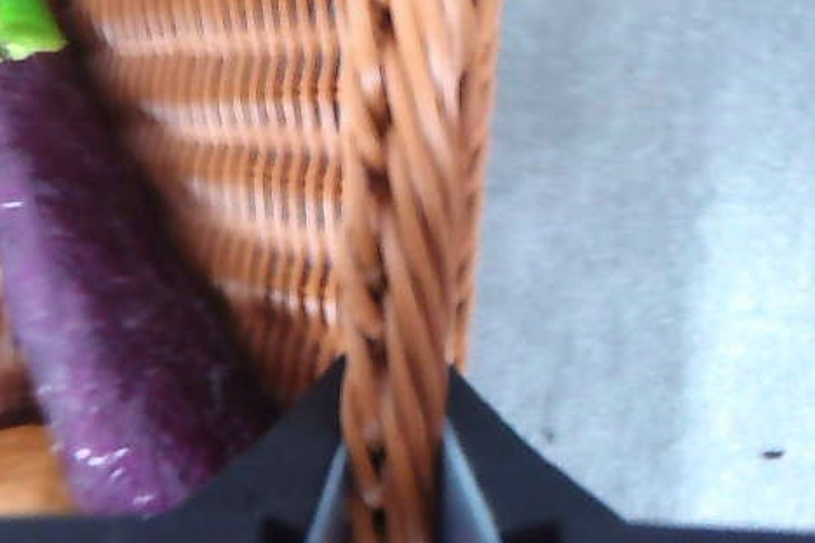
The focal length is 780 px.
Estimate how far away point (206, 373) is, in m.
0.16
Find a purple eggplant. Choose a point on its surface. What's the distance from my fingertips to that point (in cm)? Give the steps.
Where the fingertips would meet: at (406, 405), depth ≈ 12.3 cm
Purple eggplant: at (148, 397), depth ≈ 14.9 cm
Forward = object depth - fingertip depth = 14.9 - 12.3 = 2.6 cm
Right of the fingertips ≈ -4.9 cm
Down from the fingertips ≈ 0.5 cm
Total distance = √(forward² + right² + down²) = √(2.6² + (-4.9)² + 0.5²) = 5.6 cm
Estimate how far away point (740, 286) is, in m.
0.19
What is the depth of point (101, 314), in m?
0.15
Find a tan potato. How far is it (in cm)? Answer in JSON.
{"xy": [0, 472], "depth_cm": 18.2}
